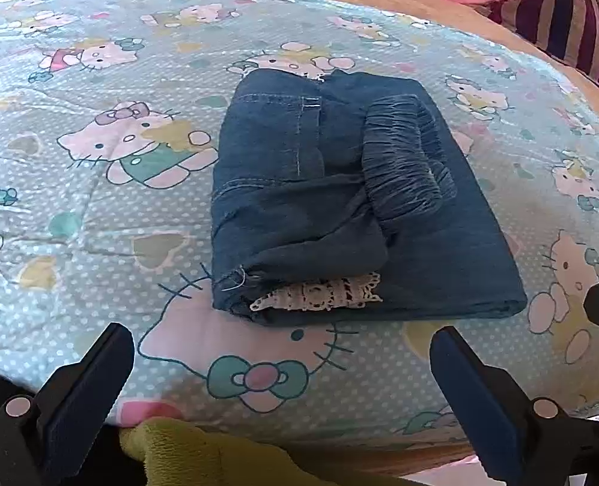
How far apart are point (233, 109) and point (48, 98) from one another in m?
0.194

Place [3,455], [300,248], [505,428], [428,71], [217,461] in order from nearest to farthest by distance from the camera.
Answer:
[3,455], [505,428], [217,461], [300,248], [428,71]

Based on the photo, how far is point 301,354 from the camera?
7.33 inches

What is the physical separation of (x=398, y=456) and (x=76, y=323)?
0.197 metres

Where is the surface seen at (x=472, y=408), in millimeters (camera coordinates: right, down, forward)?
(45, 43, 81)

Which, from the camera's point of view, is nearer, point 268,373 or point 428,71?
point 268,373

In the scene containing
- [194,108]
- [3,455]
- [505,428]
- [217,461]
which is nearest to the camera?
[3,455]

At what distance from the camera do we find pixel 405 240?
21.9 centimetres

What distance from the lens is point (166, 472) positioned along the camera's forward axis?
0.375ft

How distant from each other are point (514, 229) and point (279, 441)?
0.228m

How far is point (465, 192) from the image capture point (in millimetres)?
254

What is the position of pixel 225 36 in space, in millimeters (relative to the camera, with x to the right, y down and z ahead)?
(-86, -243, 380)

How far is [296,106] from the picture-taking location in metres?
0.236

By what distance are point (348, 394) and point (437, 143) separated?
7.28 inches

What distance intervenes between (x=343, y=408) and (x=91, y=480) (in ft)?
0.433

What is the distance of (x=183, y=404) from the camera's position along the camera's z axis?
0.539 ft

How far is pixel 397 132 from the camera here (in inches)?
8.20

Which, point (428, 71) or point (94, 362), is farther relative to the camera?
point (428, 71)

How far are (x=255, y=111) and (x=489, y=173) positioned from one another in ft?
0.699

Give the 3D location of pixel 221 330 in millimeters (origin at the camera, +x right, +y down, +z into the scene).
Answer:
(-40, 45, 184)

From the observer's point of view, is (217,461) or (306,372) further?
(306,372)

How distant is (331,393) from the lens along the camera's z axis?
180 millimetres

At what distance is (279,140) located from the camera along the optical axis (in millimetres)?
211
